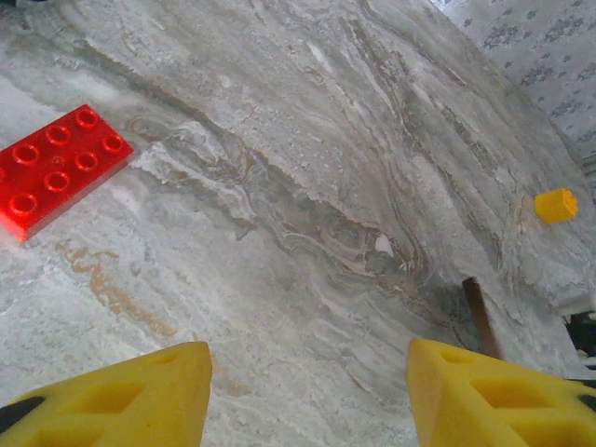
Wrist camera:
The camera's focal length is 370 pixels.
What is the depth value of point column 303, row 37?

32.7 centimeters

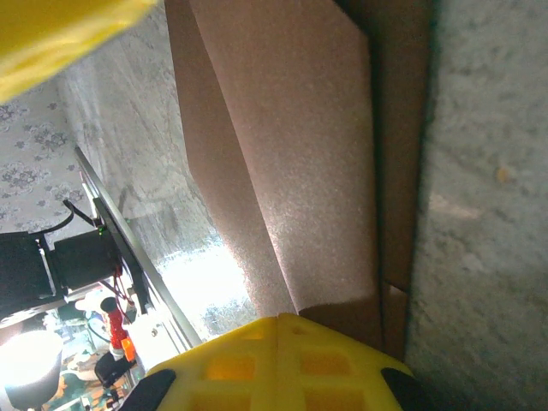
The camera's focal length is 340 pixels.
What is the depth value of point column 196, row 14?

8.3 centimeters

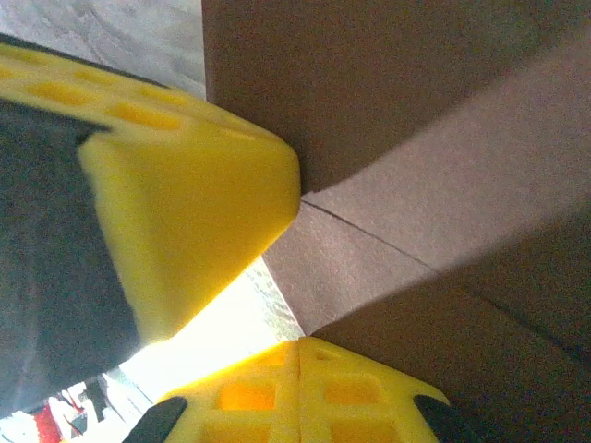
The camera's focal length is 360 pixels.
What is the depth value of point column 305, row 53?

6.5 centimeters

